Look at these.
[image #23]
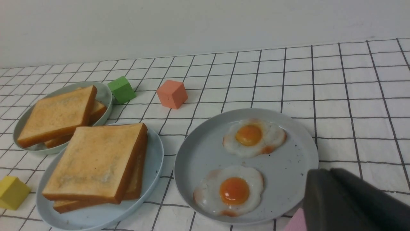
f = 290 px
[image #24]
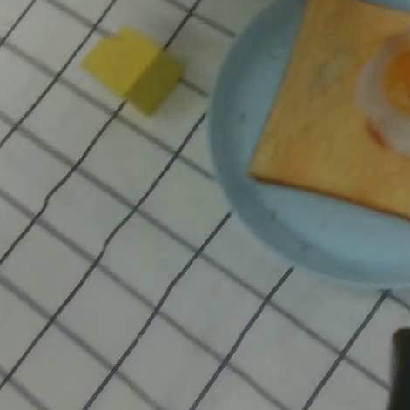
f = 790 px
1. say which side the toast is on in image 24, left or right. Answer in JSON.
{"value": "right"}
